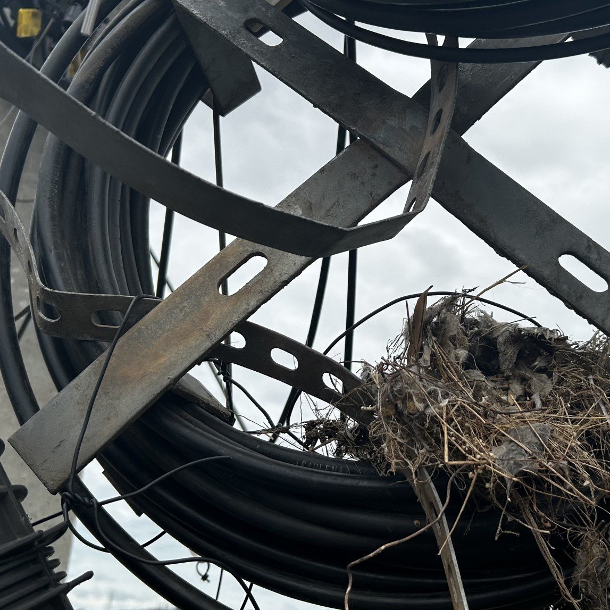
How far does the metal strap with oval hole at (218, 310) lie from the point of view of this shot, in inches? 27.4 in
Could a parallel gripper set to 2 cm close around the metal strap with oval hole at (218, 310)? no
